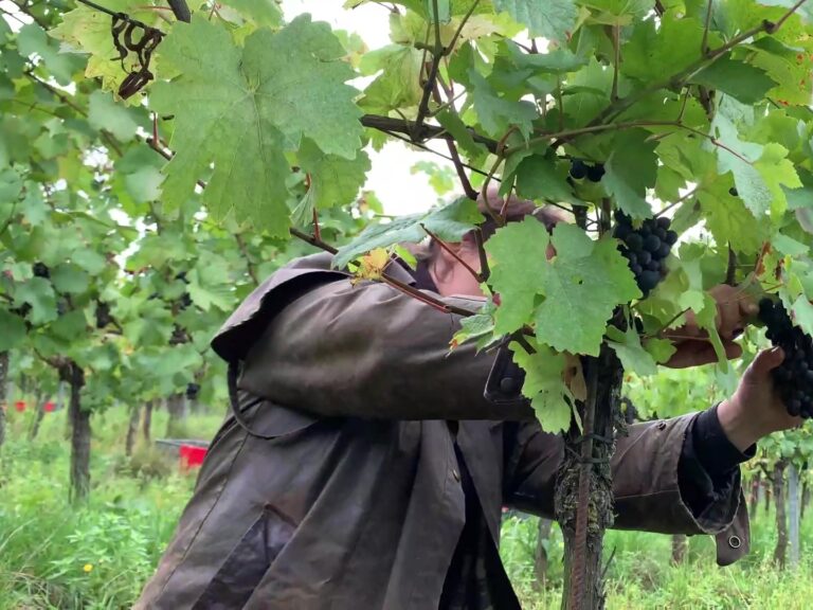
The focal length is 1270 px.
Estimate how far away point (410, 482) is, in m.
1.76
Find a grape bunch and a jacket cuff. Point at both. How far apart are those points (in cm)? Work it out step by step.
Grape bunch: pixel (800, 361), depth ≈ 138.5 cm
Jacket cuff: pixel (710, 472), depth ≈ 169.9 cm
Offset across the image ≈ 17.1 cm
Depth offset = 169.9 − 138.5 = 31.4 cm
Total distance = √(offset across the image² + depth offset²) = √(17.1² + 31.4²) = 35.8 cm
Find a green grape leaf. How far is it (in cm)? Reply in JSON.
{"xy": [253, 113], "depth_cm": 107.0}
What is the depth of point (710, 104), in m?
1.20
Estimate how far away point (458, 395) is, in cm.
144.9
